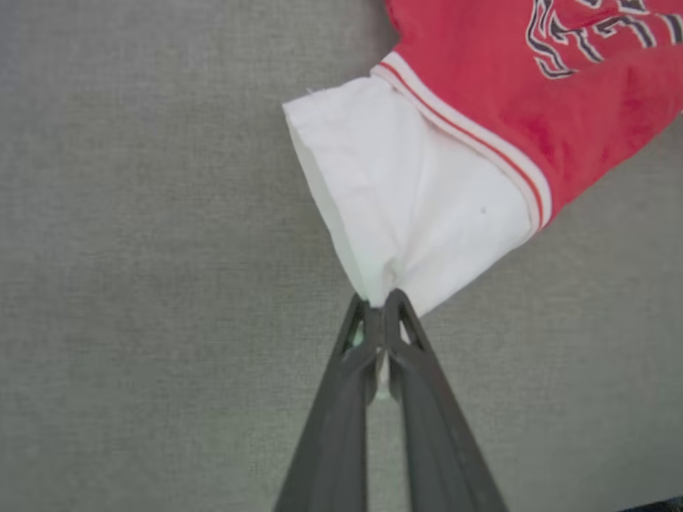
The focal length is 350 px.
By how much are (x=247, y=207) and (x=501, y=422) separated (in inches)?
7.51

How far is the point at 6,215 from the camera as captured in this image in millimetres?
210

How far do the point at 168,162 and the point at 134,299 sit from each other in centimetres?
7.8

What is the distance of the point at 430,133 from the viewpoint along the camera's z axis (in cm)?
15.6

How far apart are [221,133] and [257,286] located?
0.301 feet

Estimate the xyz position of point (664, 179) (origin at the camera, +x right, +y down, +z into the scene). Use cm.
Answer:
(21.8, -5.2, 20.6)

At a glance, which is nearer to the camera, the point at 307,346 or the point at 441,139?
the point at 441,139

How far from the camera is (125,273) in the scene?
7.90 inches

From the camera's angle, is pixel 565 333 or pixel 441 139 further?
pixel 565 333

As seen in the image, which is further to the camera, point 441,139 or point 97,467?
point 97,467

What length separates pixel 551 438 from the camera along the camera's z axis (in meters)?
0.19

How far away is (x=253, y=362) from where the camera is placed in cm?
19.5

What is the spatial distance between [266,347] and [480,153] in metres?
0.15

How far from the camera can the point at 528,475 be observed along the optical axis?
0.636ft

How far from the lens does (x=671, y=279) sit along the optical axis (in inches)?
7.79

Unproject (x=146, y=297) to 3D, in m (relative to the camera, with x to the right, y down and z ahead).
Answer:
(-0.103, 0.022, 0.198)

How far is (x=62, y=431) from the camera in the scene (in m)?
0.19
